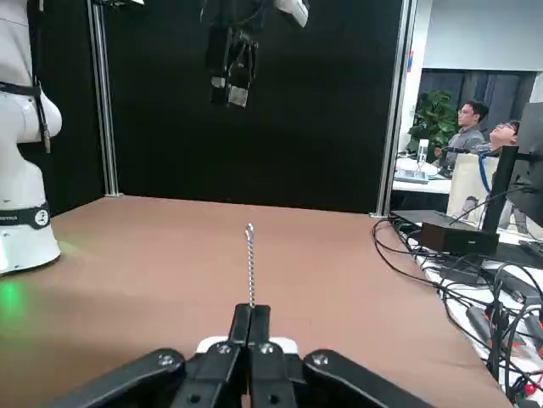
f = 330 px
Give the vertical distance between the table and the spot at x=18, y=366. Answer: 0mm
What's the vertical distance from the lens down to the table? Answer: 388mm
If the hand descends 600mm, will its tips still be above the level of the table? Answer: no
